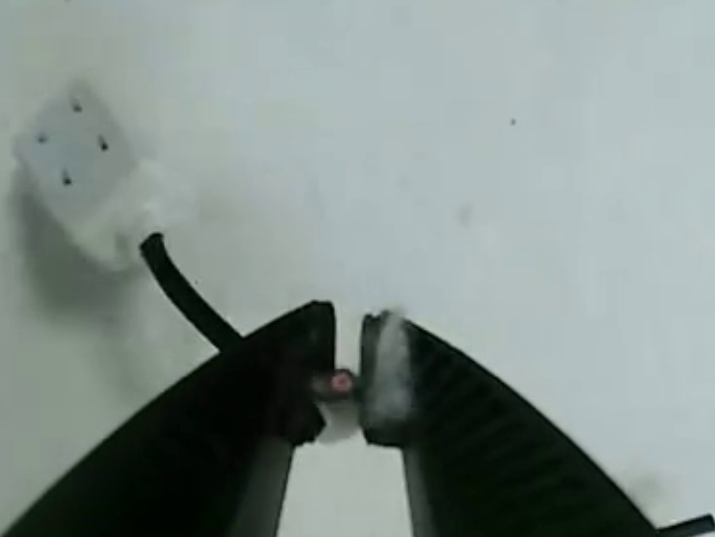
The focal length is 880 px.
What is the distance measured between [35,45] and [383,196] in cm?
12.0

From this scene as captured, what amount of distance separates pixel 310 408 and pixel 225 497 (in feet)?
0.10

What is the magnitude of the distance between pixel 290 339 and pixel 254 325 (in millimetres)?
108

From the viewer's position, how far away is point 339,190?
0.789 feet

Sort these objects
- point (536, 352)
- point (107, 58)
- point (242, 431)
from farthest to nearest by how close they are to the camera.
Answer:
1. point (107, 58)
2. point (536, 352)
3. point (242, 431)

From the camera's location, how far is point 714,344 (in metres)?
0.22

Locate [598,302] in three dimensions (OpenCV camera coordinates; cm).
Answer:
(6.1, 0.9, 22.3)

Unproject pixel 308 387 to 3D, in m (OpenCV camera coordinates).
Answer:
(-0.007, 0.017, 0.124)

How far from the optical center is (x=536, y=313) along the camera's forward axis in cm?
22.5

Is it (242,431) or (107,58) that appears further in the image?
(107,58)

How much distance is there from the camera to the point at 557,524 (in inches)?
3.61

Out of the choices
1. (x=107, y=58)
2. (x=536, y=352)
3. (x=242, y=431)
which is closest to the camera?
(x=242, y=431)

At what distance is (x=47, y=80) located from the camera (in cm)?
26.5

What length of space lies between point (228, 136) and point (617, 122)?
108 mm

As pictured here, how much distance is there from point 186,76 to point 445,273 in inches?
3.82

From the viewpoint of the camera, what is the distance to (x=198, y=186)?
0.814ft

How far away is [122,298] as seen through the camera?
0.808 feet

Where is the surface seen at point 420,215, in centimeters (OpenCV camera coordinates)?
(1.7, -1.4, 23.5)

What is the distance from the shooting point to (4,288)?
10.04 inches

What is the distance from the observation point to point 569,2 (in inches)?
9.43

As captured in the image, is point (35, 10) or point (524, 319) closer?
point (524, 319)

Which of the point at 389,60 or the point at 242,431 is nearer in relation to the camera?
the point at 242,431

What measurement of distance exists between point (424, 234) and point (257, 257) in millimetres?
46
